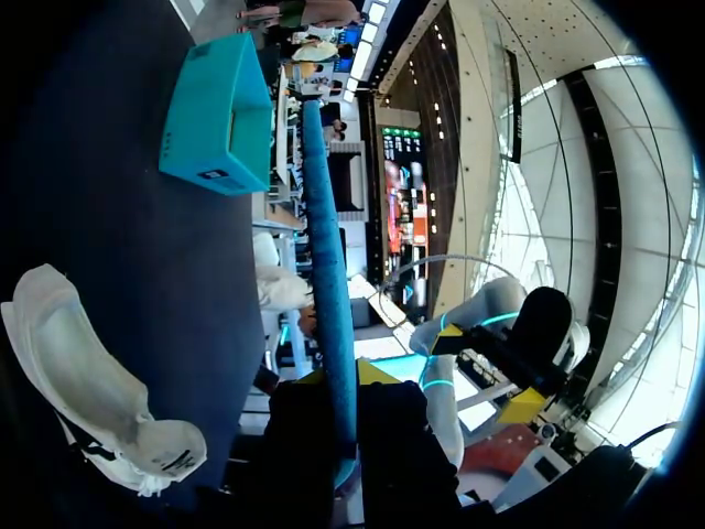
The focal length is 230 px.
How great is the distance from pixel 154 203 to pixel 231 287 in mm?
417

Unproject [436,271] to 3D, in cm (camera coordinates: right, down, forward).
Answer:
(260.1, 4.7, 667.8)

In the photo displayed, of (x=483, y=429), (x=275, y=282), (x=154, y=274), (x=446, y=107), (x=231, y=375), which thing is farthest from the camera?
(x=446, y=107)

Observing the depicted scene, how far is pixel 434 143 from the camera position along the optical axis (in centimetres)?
623.0

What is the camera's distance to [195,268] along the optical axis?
0.432 m

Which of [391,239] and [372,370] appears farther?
[391,239]

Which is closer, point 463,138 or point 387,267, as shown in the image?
point 463,138

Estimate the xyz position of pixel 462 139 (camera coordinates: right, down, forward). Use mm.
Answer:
(2911, -3398, 4865)

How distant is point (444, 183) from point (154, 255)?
7203mm

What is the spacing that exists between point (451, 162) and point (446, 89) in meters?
2.352

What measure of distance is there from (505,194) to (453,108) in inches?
111.98

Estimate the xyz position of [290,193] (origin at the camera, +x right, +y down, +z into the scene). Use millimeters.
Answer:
(-676, -866, 2477)

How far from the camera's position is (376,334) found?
562.1 cm

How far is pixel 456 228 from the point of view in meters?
5.949

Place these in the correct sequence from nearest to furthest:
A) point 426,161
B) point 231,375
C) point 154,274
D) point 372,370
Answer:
point 372,370 → point 154,274 → point 231,375 → point 426,161

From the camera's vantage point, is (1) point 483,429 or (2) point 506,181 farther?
(2) point 506,181

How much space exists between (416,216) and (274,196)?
559.9cm

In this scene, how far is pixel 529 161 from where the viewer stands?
392.4 cm

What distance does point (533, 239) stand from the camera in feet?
13.685

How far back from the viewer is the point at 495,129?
429.1 cm

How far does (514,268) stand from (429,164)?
13.928 feet

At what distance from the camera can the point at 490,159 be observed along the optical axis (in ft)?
15.781

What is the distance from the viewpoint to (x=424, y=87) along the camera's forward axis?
5.764 meters
